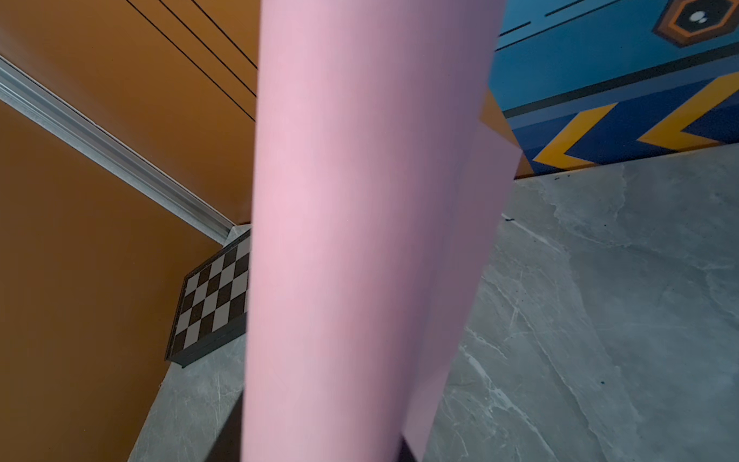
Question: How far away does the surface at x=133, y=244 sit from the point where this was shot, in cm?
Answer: 63.6 cm or so.

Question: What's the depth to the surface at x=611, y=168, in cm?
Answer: About 36.9 cm from the camera.

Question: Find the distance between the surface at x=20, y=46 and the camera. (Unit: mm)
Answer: I'd say 422 mm.

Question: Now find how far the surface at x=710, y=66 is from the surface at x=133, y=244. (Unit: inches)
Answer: Close to 30.9 in.

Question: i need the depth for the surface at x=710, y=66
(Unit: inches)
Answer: Estimated at 11.7 in.

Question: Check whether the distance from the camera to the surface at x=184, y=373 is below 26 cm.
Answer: no

